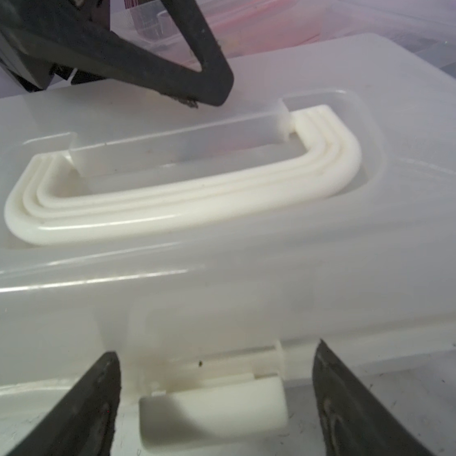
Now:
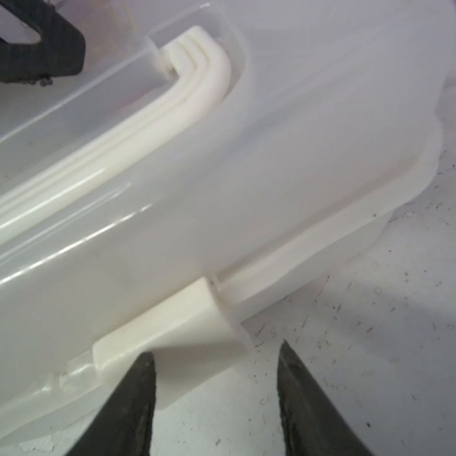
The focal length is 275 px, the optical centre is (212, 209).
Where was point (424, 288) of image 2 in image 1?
out of view
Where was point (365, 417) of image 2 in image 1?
out of view
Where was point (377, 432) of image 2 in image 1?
out of view
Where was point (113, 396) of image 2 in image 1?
on the gripper
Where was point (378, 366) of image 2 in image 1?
out of view
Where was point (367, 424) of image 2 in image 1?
out of view
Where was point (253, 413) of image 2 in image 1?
out of view
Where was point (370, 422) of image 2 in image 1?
out of view
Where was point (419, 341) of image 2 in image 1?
out of view
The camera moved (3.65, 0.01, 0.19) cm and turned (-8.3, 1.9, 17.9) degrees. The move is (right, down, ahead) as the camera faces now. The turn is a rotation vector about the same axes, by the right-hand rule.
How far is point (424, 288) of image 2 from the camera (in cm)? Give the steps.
Match in image 1: out of view, so can't triangulate
Depth ≈ 15.5 cm
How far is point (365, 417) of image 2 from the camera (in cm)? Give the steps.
Match in image 1: out of view, so can't triangulate
Depth ≈ 13.5 cm
